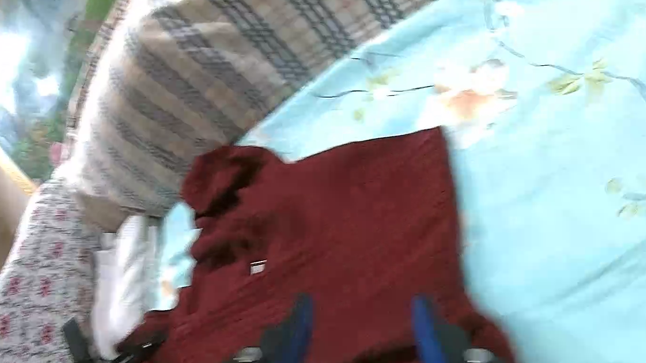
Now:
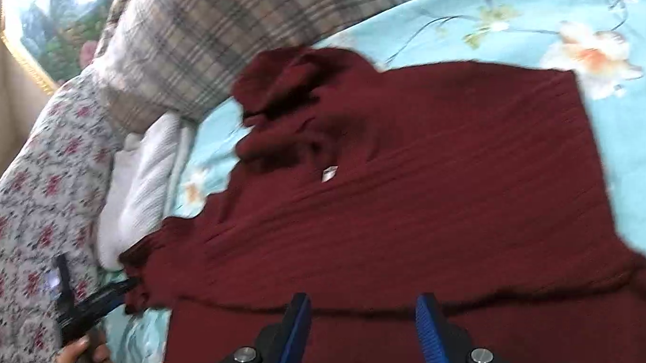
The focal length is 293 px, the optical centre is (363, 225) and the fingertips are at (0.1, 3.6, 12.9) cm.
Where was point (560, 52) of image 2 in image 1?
[433, 105]
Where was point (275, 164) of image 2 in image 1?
[221, 261]
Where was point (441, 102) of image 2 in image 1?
[334, 187]
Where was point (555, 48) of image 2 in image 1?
[429, 102]
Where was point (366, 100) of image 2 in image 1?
[277, 197]
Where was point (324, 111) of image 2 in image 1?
[249, 209]
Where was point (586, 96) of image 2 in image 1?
[455, 149]
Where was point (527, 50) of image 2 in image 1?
[403, 114]
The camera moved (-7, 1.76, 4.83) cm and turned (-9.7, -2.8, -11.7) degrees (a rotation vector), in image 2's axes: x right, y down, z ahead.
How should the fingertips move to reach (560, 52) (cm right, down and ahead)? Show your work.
In image 1: (433, 105)
Lens distortion: too large to triangulate
Depth ≈ 17.8 cm
Right of the camera ≈ 17.2 cm
Down from the camera ≈ -15.2 cm
From the fingertips = (right, down, depth) - fingertips = (17.2, -15.2, 17.8) - (0.1, 3.6, 12.9) = (17.1, -18.8, 4.9) cm
Between the fingers? no
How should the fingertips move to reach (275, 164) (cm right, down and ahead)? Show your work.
In image 1: (221, 261)
Lens distortion: too large to triangulate
Depth ≈ 31.6 cm
Right of the camera ≈ -9.9 cm
Down from the camera ≈ -7.0 cm
From the fingertips = (right, down, depth) - fingertips = (-9.9, -7.0, 31.6) - (0.1, 3.6, 12.9) = (-10.0, -10.6, 18.7) cm
Between the fingers? no
